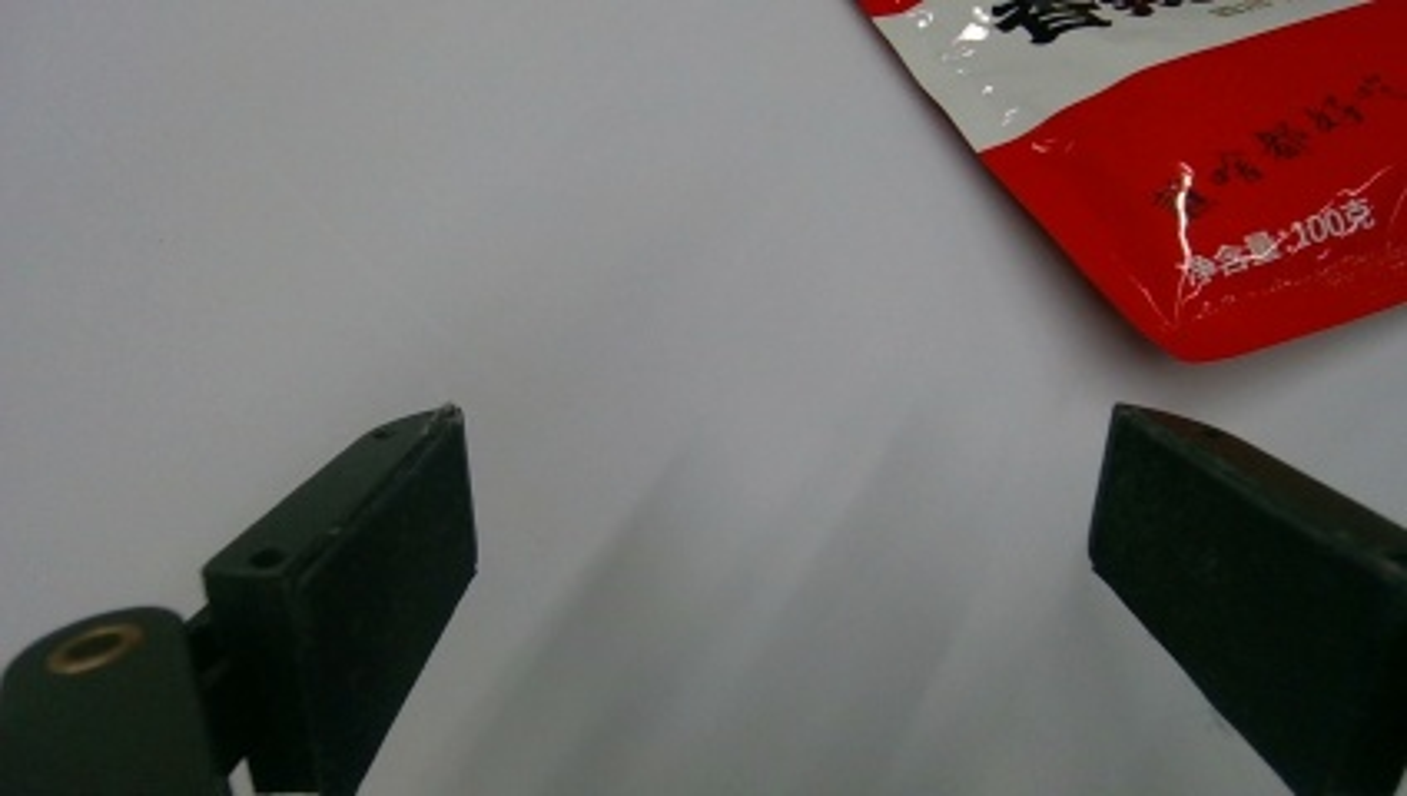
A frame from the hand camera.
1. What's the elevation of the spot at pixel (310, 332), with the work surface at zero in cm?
0.0 cm
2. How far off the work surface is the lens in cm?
12.5 cm
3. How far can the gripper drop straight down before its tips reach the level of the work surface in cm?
2.1 cm
